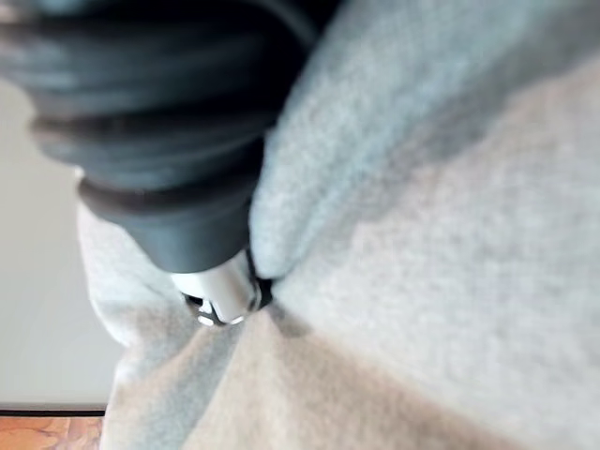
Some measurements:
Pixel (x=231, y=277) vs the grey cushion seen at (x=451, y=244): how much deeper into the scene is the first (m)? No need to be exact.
0.02 m

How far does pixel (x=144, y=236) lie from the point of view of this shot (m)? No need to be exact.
0.07 m

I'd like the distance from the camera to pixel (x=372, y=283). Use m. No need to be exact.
0.07 m

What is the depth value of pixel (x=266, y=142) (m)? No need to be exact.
0.07 m

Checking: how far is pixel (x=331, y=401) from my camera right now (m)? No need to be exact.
0.07 m

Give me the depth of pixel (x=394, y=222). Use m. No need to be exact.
0.06 m

